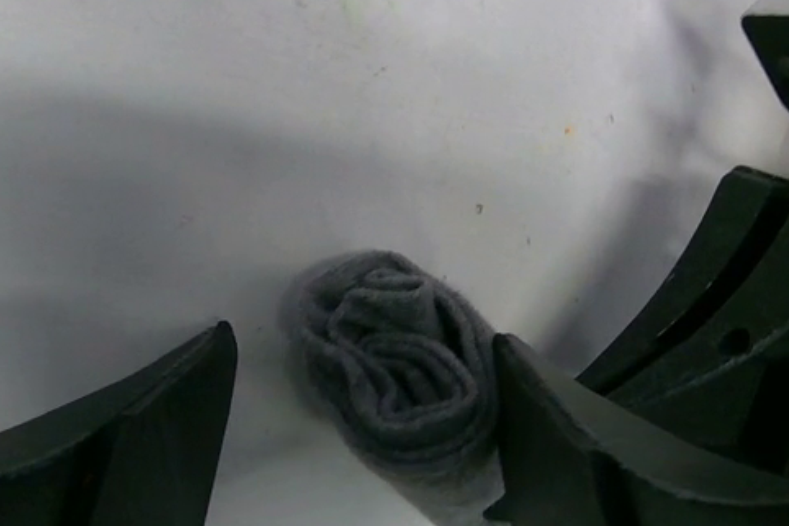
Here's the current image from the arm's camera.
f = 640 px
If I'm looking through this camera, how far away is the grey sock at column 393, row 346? approx. 157 millimeters
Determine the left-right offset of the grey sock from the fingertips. 8 millimeters to the right
